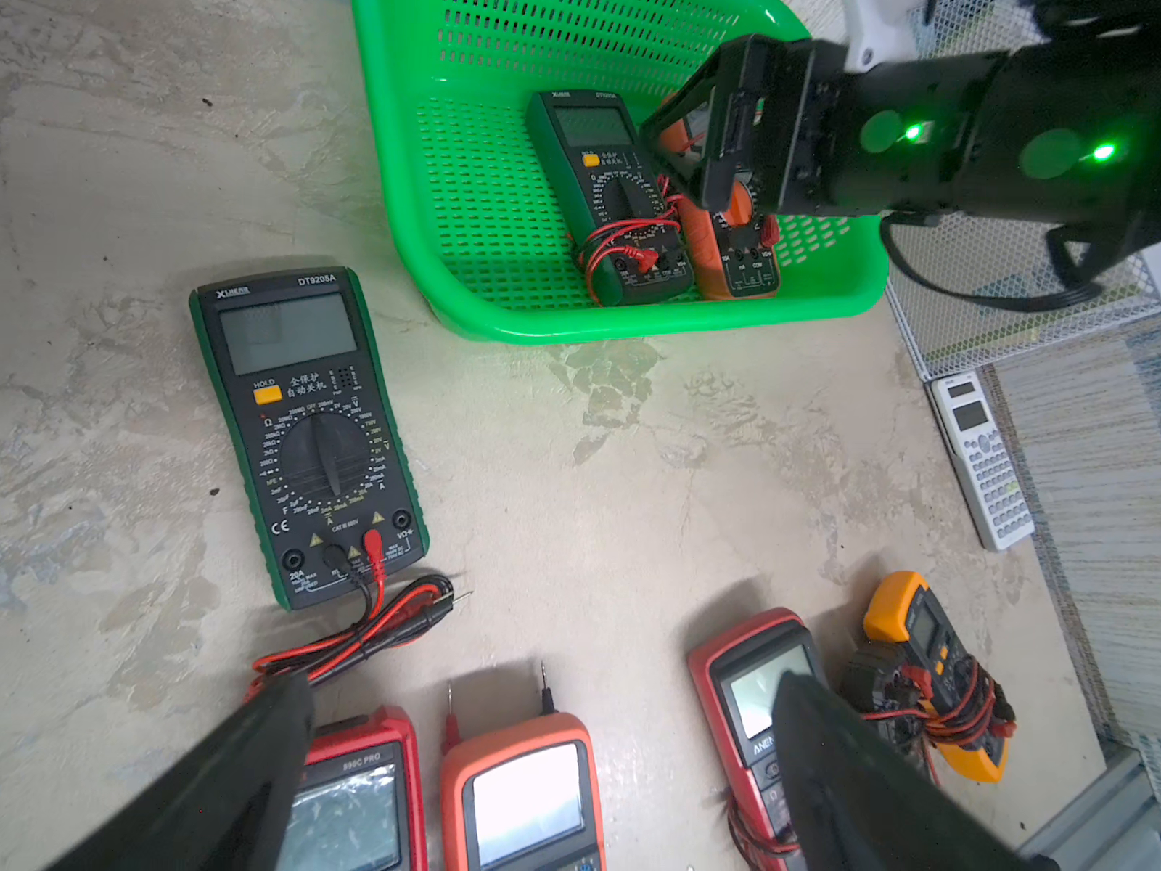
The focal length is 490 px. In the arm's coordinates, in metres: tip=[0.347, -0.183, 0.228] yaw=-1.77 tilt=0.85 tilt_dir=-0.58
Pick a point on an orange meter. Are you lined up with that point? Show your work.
Orange meter: pixel (522, 808)
Going straight down, the gripper lands at: (407, 628)
Error right in the image ~ 0.059 m
Error up in the image ~ -0.078 m
Image right, in the arm's axes = (cos(yaw), sin(yaw)) = (cos(-1.77), sin(-1.77)) = (-0.198, -0.980)
Image up, in the arm's axes = (-sin(yaw), cos(yaw)) = (0.980, -0.198)
Move = error right * image right + error up * image up = 0.059 * (-0.198, -0.980) + (-0.078) * (0.980, -0.198) = (-0.088, -0.042) m
New position = tip + move = (0.347, -0.183) + (-0.088, -0.042) = (0.259, -0.225) m
Length of the move = sqrt((-0.088)**2 + (-0.042)**2) = 0.098 m
Lined up (within 0.02 m)? 0.098 >= 0.02, so no
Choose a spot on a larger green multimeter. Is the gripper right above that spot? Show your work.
Larger green multimeter: pixel (285, 334)
Going straight down, the gripper lands at: (407, 628)
Error right in the image ~ -0.078 m
Error up in the image ~ 0.143 m
Image right, in the arm's axes = (cos(yaw), sin(yaw)) = (cos(-1.77), sin(-1.77)) = (-0.198, -0.980)
Image up, in the arm's axes = (-sin(yaw), cos(yaw)) = (0.980, -0.198)
Move = error right * image right + error up * image up = -0.078 * (-0.198, -0.980) + 0.143 * (0.980, -0.198) = (0.156, 0.048) m
New position = tip + move = (0.347, -0.183) + (0.156, 0.048) = (0.503, -0.135) m
Length of the move = sqrt(0.156**2 + 0.048**2) = 0.163 m
Lined up (within 0.02 m)? 0.163 >= 0.02, so no
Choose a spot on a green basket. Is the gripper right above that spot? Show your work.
Green basket: pixel (459, 59)
Going straight down, the gripper lands at: (407, 628)
Error right in the image ~ 0.002 m
Error up in the image ~ 0.348 m
Image right, in the arm's axes = (cos(yaw), sin(yaw)) = (cos(-1.77), sin(-1.77)) = (-0.198, -0.980)
Image up, in the arm's axes = (-sin(yaw), cos(yaw)) = (0.980, -0.198)
Move = error right * image right + error up * image up = 0.002 * (-0.198, -0.980) + 0.348 * (0.980, -0.198) = (0.341, -0.071) m
New position = tip + move = (0.347, -0.183) + (0.341, -0.071) = (0.688, -0.254) m
Length of the move = sqrt(0.341**2 + (-0.071)**2) = 0.348 m
Lined up (within 0.02 m)? 0.348 >= 0.02, so no
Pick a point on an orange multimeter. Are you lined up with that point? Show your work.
Orange multimeter: pixel (904, 618)
Going straight down, the gripper lands at: (407, 628)
Error right in the image ~ 0.371 m
Error up in the image ~ -0.003 m
Image right, in the arm's axes = (cos(yaw), sin(yaw)) = (cos(-1.77), sin(-1.77)) = (-0.198, -0.980)
Image up, in the arm's axes = (-sin(yaw), cos(yaw)) = (0.980, -0.198)
Move = error right * image right + error up * image up = 0.371 * (-0.198, -0.980) + (-0.003) * (0.980, -0.198) = (-0.076, -0.363) m
New position = tip + move = (0.347, -0.183) + (-0.076, -0.363) = (0.271, -0.546) m
Length of the move = sqrt((-0.076)**2 + (-0.363)**2) = 0.371 m
Lined up (within 0.02 m)? 0.371 >= 0.02, so no
